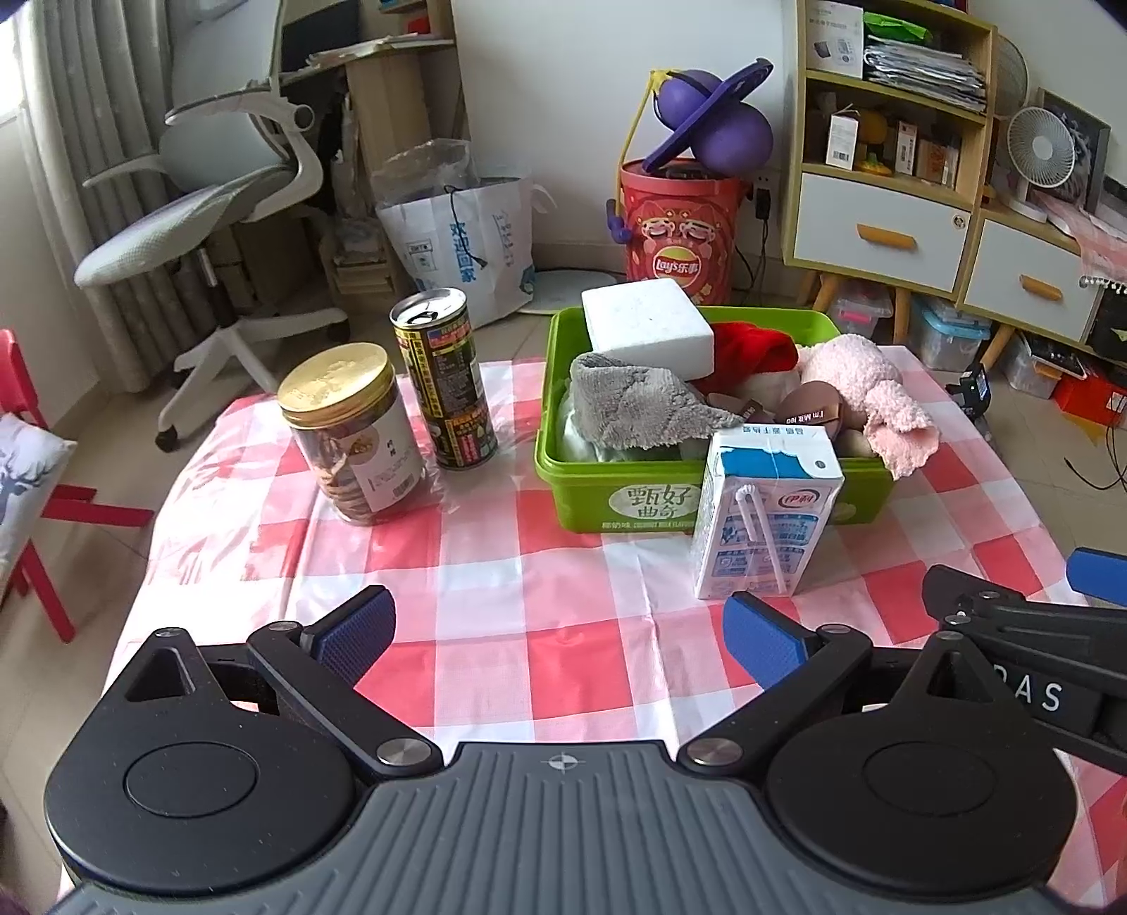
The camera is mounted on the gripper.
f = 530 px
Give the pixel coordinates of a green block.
I'd need a view that shows the green block, and this one doesn't.
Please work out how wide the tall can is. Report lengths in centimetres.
Looks like 4.7 cm.
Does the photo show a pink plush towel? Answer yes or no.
yes
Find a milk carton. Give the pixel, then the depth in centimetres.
(765, 511), 24.6 cm
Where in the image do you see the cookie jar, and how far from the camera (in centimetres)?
(353, 437), 31.6 cm
